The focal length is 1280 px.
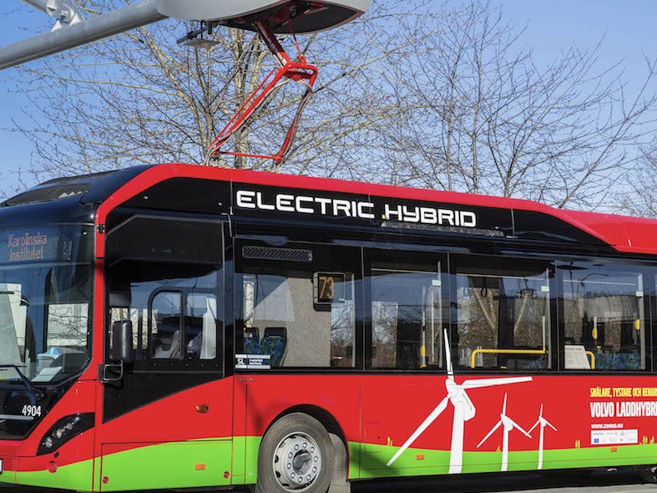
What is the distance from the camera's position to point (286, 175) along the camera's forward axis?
13420 millimetres

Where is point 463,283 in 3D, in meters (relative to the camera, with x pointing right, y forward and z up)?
(1.54, 14.55, -0.42)

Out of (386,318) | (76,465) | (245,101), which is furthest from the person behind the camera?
(245,101)

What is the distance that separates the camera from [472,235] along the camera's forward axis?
48.5 feet

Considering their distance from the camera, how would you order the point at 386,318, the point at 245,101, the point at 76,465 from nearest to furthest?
the point at 76,465 < the point at 386,318 < the point at 245,101

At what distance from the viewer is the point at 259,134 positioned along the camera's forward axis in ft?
75.1

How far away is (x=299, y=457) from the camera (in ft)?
43.6

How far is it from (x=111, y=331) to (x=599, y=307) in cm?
656

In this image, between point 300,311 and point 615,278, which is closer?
point 300,311

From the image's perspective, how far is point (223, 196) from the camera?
42.3 ft

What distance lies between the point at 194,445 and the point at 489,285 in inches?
165

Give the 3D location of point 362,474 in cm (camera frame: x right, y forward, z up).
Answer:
(37, 1369, -242)

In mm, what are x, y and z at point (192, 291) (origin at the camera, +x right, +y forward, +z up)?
(-1310, 12510, -431)

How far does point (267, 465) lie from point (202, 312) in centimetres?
174

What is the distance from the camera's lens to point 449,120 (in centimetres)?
2794

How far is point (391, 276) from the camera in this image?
14.0m

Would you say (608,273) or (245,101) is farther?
(245,101)

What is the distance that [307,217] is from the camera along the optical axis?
13.5 m

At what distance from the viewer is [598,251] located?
15873 mm

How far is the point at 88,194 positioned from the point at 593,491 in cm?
766

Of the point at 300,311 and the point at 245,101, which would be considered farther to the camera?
the point at 245,101

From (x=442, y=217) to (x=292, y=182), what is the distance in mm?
2040

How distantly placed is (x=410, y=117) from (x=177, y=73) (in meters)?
5.11
